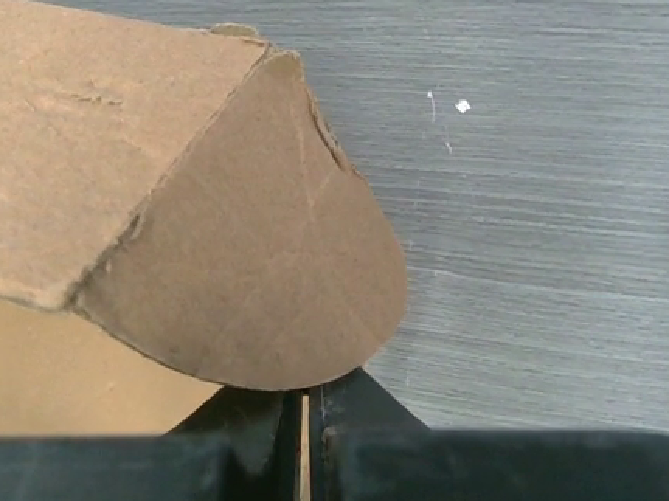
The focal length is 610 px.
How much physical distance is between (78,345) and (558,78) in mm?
311

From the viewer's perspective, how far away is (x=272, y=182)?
87 mm

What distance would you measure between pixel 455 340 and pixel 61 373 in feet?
0.744

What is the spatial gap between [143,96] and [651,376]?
30.1 cm

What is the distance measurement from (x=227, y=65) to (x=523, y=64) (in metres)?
0.291

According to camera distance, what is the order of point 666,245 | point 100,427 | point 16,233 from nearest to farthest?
1. point 16,233
2. point 666,245
3. point 100,427

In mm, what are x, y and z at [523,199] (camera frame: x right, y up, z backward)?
(101, 27, -329)

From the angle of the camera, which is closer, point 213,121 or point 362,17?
point 213,121

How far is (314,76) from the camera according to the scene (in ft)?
1.177

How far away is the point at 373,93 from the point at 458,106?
0.049 meters

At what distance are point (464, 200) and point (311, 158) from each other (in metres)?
0.252

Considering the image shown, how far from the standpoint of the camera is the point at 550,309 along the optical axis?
31.8cm

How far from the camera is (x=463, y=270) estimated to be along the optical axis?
12.91 inches

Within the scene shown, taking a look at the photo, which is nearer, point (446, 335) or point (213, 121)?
point (213, 121)

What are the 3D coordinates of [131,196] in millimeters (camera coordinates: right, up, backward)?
(-25, 7, -73)

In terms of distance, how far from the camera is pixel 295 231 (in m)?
0.090

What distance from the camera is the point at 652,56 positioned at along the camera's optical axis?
13.01 inches

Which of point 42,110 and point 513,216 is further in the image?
point 513,216

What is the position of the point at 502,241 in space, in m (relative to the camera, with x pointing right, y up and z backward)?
(0.089, 0.005, -0.328)

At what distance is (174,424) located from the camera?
33.6 centimetres

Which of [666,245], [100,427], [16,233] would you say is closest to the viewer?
[16,233]

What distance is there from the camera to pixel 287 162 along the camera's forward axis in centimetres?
9.0

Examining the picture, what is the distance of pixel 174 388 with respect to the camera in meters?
0.339
